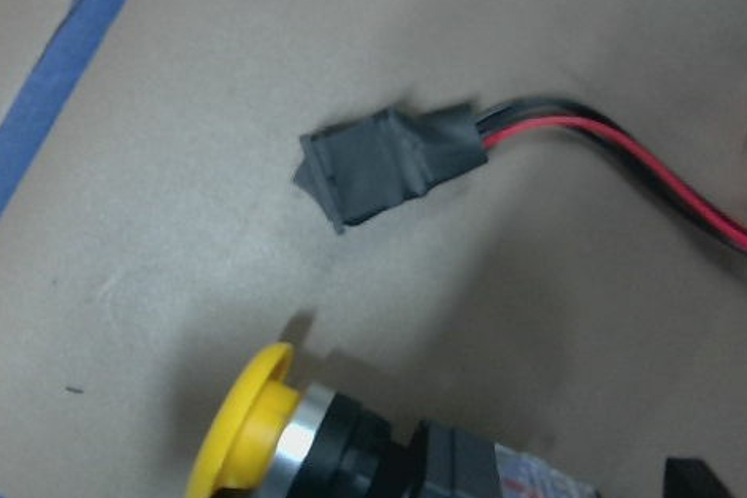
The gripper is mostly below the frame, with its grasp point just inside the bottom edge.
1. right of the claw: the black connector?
no
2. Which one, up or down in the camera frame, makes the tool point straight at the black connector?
up
